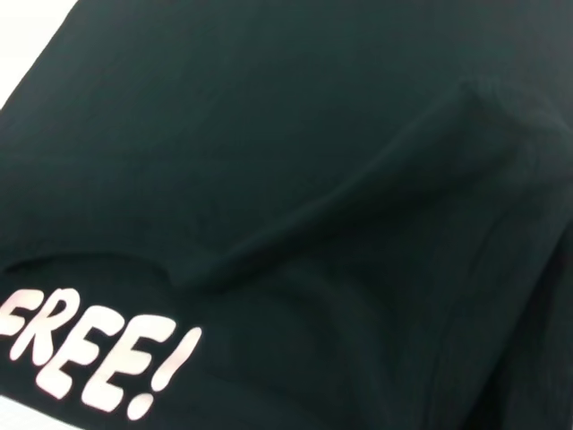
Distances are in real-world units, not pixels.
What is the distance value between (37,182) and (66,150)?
3.3cm

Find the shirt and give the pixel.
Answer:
(295, 161)

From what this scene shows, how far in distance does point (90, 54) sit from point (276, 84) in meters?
0.24

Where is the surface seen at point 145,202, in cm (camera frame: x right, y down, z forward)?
(-9.6, -0.9, 35.7)

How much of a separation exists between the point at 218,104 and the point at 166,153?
0.05 meters

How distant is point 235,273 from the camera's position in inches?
11.37

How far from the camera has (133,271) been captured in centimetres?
32.5

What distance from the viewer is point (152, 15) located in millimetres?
505

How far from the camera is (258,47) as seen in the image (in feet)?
1.32

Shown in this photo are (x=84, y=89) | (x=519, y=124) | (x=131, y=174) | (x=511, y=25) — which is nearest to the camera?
(x=519, y=124)

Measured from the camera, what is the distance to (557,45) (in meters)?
0.28

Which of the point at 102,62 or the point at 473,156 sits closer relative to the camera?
the point at 473,156

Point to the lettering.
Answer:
[82, 352]

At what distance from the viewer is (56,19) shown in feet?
1.99

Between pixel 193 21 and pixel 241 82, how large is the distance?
0.383 feet

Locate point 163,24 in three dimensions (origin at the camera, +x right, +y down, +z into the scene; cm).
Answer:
(-11.4, -17.1, 48.7)

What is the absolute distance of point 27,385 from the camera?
0.31 metres

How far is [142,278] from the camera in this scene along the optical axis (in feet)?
1.04

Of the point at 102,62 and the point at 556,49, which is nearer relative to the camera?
the point at 556,49
